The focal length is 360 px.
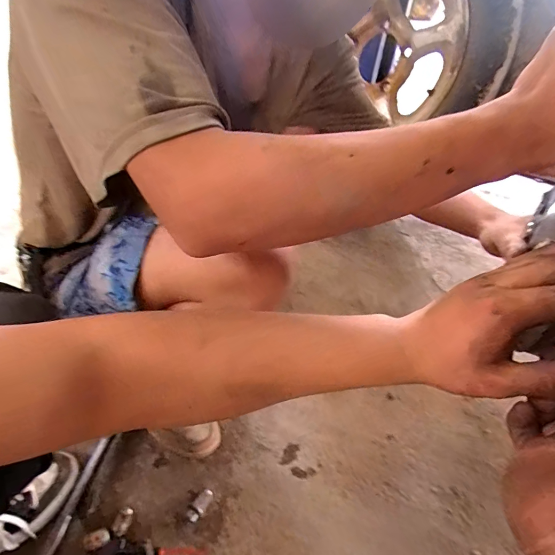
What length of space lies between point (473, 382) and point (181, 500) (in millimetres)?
541

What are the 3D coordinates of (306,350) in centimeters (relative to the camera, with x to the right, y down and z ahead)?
(2.1, 5.3, 26.3)

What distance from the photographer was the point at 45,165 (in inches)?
17.47

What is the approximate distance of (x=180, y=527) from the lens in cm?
56.4

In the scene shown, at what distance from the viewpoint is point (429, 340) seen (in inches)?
9.62

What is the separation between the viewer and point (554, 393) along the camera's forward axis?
0.680ft

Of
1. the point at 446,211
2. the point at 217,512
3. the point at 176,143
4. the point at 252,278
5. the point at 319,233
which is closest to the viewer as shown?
the point at 176,143

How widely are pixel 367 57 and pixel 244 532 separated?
129.1 cm

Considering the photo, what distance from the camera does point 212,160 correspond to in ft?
0.763

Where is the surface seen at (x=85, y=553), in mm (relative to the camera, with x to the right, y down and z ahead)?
(-284, 409, 535)

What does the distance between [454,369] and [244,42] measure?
45.4 centimetres

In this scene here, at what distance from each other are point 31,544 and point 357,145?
27.56 inches

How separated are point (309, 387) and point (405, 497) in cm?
46.5

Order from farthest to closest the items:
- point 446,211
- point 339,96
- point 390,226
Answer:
point 390,226, point 339,96, point 446,211

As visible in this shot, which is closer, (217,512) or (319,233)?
(319,233)

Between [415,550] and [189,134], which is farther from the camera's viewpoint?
[415,550]

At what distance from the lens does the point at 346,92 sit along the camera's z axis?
1.683 feet

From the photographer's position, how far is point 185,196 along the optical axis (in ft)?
0.794

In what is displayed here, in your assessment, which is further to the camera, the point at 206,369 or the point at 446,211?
the point at 446,211

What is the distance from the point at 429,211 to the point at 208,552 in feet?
1.915

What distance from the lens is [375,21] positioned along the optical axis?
2.722ft

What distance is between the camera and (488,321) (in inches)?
8.63

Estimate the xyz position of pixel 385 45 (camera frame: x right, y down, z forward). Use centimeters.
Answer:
(35.6, -76.4, 119.0)
